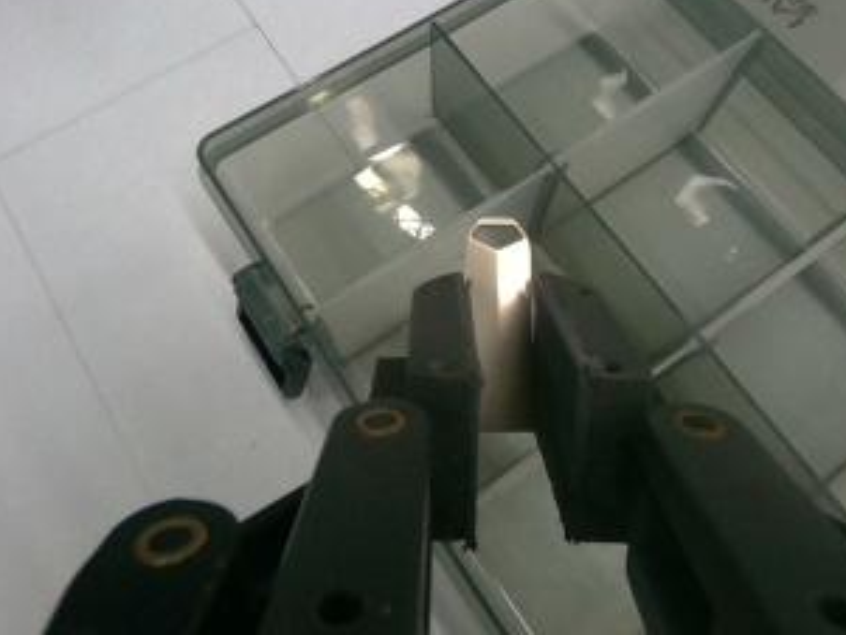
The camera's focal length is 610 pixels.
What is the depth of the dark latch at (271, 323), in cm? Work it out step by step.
Physical span ~ 3.0 cm
Opposite edges: (241, 269), (305, 384)
Apparent span = sqrt((305 - 241)**2 + (384 - 269)**2) = 132 px
Distance = focal length * physical span / apparent span = 610 * 3.0 / 132 = 13.9 cm
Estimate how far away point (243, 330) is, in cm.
16.4
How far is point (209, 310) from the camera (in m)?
0.166
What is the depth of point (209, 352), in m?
0.162
